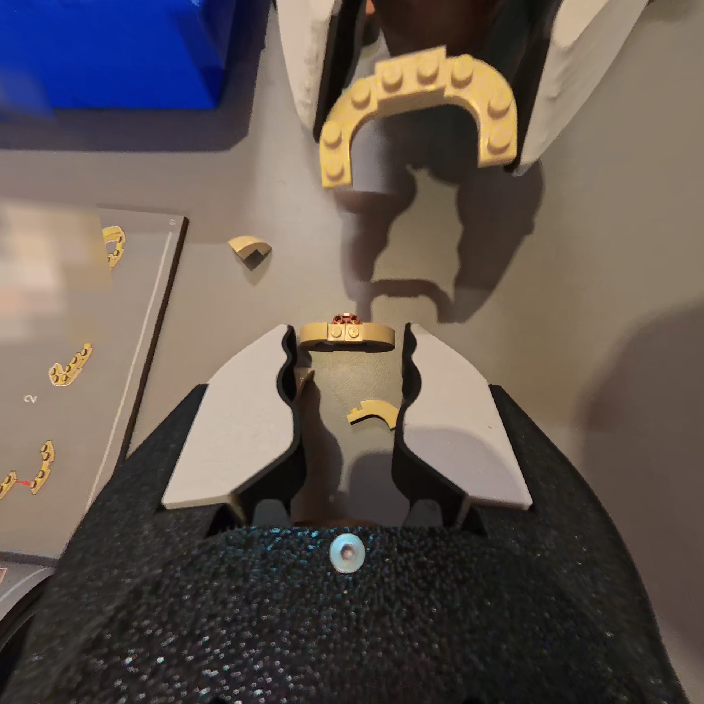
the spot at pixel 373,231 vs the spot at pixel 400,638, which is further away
The spot at pixel 373,231
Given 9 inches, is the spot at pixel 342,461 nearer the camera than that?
Yes
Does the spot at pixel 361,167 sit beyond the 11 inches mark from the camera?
No
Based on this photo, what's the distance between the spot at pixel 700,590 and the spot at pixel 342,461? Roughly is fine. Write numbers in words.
Six inches
